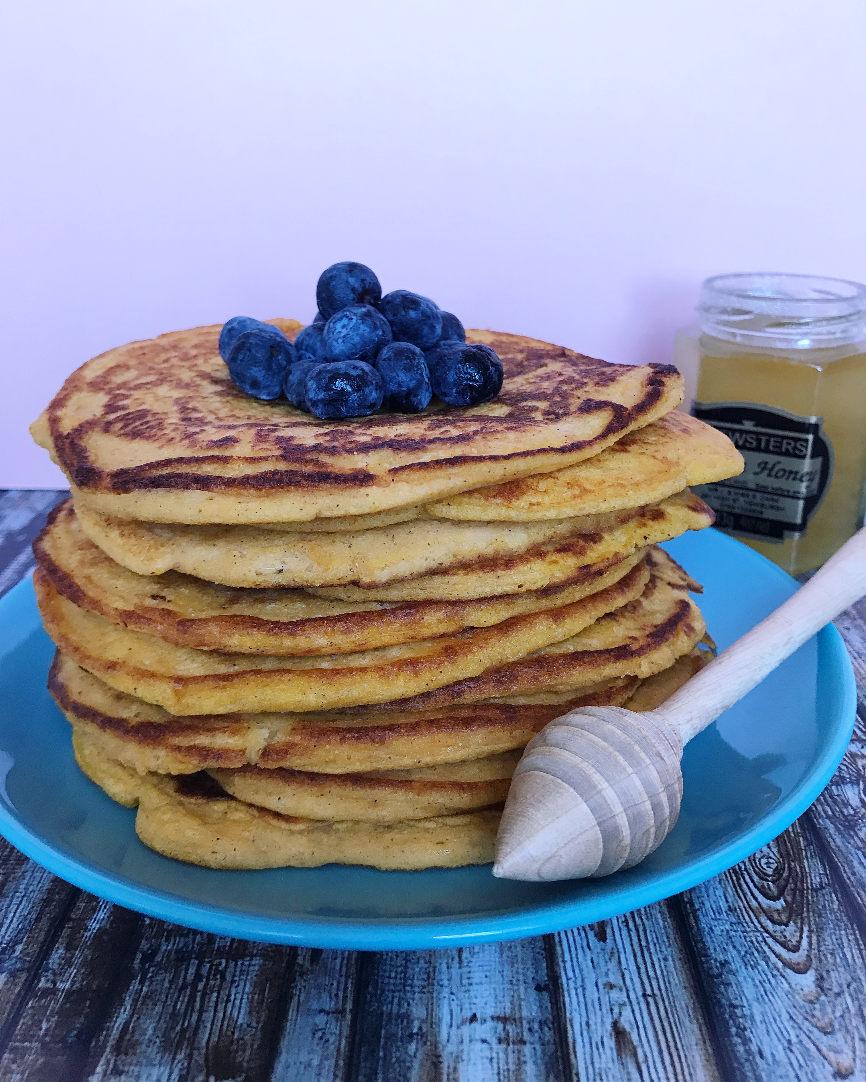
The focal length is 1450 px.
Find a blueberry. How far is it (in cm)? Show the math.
Pixel: (343, 390)
Edge pixels: (306, 393), (383, 386)
Apparent size = sqrt((383 - 306)**2 + (393 - 386)**2) = 77 px
Physical size ~ 1.6 cm
Depth = focal length * physical size / apparent size = 1450 * 1.6 / 77 = 30.1 cm
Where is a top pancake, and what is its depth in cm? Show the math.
Pixel: (309, 461)
Edge pixels: (43, 445), (677, 401)
Apparent size = sqrt((677 - 43)**2 + (445 - 401)**2) = 636 px
Physical size ~ 12.4 cm
Depth = focal length * physical size / apparent size = 1450 * 12.4 / 636 = 28.3 cm
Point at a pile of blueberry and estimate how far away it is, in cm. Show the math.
Pixel: (363, 352)
Edge pixels: (220, 347), (499, 360)
Apparent size = sqrt((499 - 220)**2 + (360 - 347)**2) = 279 px
Physical size ~ 5.9 cm
Depth = focal length * physical size / apparent size = 1450 * 5.9 / 279 = 30.7 cm
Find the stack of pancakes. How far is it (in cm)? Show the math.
Pixel: (357, 596)
Edge pixels: (59, 650), (709, 520)
Apparent size = sqrt((709 - 59)**2 + (650 - 520)**2) = 663 px
Physical size ~ 12.5 cm
Depth = focal length * physical size / apparent size = 1450 * 12.5 / 663 = 27.3 cm
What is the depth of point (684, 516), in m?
0.296
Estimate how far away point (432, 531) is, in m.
0.270
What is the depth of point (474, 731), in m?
0.273
